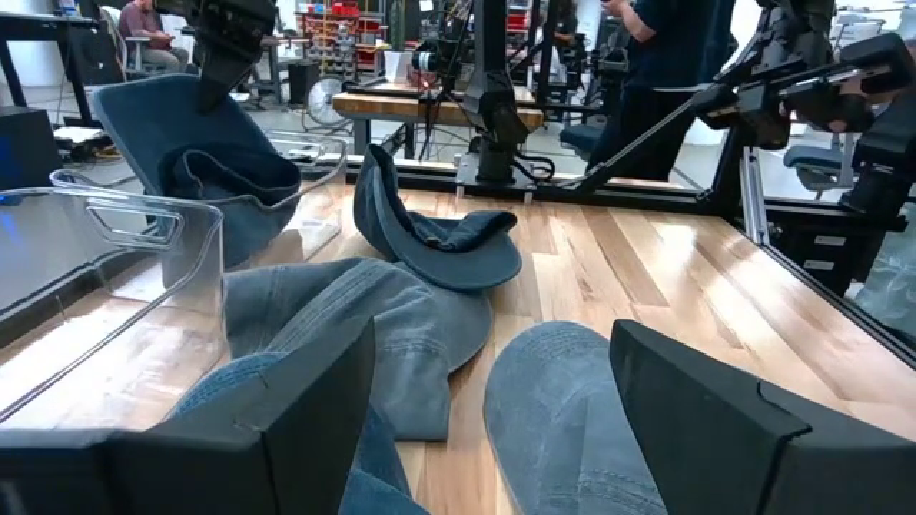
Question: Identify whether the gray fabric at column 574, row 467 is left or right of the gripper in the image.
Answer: Right.

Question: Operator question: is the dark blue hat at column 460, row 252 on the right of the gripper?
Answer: No.

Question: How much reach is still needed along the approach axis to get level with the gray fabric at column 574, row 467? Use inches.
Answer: 2.6 in.

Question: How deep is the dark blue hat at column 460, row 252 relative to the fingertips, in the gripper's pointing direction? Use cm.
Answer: 36.6 cm.

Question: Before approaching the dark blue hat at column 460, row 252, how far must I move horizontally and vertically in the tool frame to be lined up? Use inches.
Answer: 0.5 in left and 4.0 in down.

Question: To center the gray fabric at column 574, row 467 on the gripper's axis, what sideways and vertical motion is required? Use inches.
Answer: 1.6 in right and 4.0 in down.

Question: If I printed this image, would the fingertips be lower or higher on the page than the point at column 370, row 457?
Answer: Higher.

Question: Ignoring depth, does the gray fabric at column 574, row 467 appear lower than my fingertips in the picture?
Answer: Yes.

